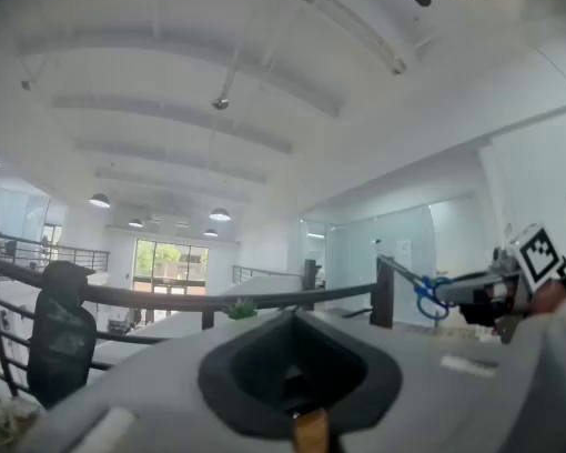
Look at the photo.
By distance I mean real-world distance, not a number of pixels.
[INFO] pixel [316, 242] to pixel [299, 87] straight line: 11.8 ft.
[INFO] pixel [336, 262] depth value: 15.0 ft.
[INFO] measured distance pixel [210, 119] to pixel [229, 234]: 13.1 ft.
